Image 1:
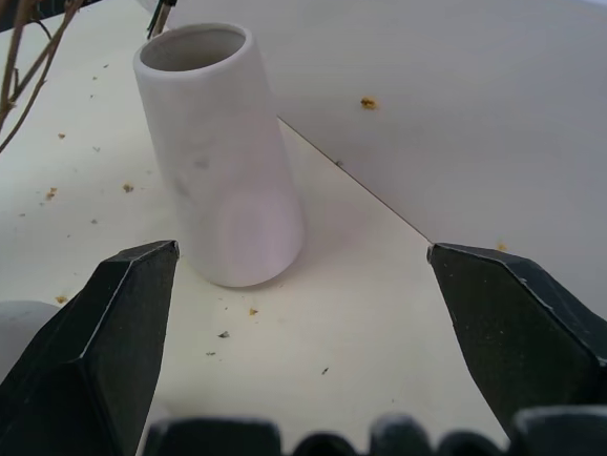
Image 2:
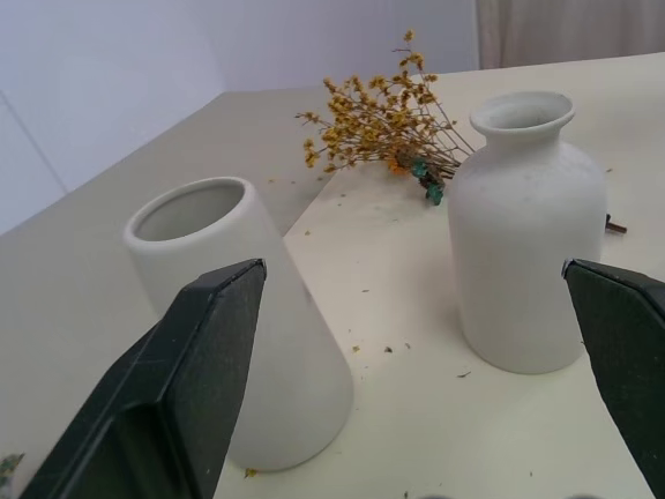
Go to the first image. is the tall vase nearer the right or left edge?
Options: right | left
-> left
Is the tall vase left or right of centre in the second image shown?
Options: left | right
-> right
